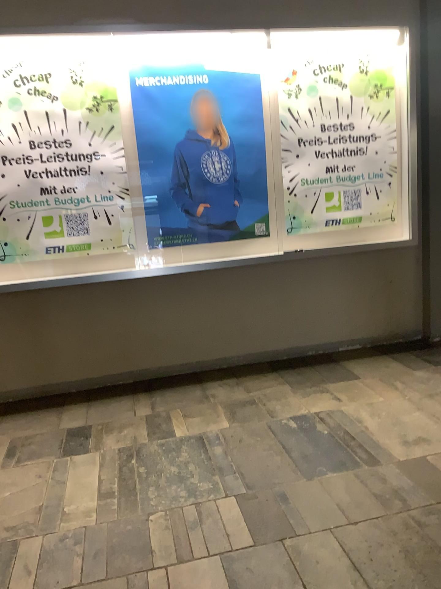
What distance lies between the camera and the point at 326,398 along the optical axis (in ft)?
9.21

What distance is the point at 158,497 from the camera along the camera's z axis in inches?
79.0

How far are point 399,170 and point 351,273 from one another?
795 mm

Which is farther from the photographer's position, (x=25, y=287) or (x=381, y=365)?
(x=381, y=365)

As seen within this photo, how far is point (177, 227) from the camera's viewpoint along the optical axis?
321 centimetres

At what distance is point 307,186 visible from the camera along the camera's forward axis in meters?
3.36

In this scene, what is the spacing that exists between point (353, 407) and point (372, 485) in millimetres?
720

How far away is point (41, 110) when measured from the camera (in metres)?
2.93

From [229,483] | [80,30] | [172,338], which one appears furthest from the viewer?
[172,338]

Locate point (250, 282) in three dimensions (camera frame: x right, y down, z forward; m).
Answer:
(0.22, -0.04, 3.44)

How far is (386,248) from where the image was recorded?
3580 mm

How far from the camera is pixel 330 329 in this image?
3619 mm

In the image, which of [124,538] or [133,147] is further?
[133,147]

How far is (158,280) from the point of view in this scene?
10.8ft

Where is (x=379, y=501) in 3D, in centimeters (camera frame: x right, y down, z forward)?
(60, 81, 186)

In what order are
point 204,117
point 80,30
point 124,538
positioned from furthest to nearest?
point 204,117 > point 80,30 > point 124,538

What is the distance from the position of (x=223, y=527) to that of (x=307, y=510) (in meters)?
0.32

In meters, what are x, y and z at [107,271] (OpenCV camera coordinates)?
(-0.71, -0.10, 3.11)

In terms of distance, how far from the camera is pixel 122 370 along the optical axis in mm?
3336

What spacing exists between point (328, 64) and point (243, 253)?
4.47 ft

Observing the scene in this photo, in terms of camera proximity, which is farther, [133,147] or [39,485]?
[133,147]

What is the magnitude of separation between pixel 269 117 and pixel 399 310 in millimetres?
1728

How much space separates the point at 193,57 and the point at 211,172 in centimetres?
71
